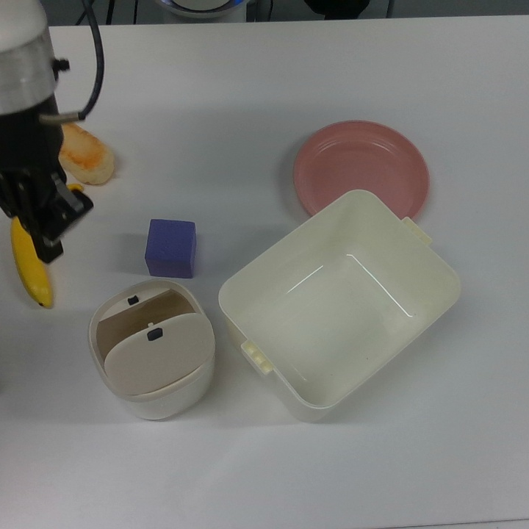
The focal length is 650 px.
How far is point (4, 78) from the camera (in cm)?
45.6
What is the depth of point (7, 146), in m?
0.500
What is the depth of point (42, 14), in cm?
46.8
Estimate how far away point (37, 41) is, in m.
0.461
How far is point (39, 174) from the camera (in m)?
0.530
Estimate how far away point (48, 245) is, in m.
0.608
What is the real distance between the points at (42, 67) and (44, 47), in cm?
1.4
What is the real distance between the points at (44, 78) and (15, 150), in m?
0.061
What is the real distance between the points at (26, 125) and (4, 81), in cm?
4.3
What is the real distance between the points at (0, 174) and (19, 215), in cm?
5.1
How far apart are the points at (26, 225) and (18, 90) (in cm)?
16.3
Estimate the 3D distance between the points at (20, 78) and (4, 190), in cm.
13.6
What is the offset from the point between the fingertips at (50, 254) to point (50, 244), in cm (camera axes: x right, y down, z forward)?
0.9, -0.9, -2.8
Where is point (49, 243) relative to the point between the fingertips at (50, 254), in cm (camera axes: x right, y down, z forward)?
0.8, -1.0, -2.8
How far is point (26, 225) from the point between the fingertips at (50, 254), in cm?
4.5
